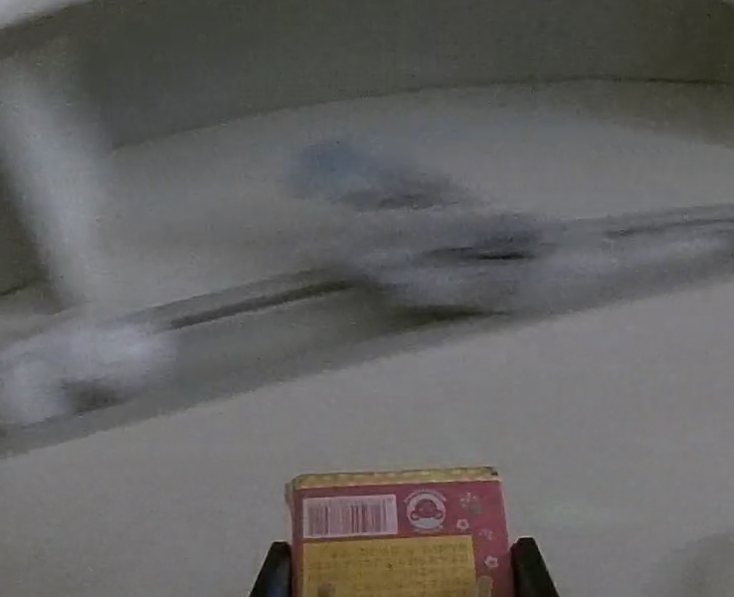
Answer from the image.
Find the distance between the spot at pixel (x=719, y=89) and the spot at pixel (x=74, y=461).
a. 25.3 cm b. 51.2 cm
b
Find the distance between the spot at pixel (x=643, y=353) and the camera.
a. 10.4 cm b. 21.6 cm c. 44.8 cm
b
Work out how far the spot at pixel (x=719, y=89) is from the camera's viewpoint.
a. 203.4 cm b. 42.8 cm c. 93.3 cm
b
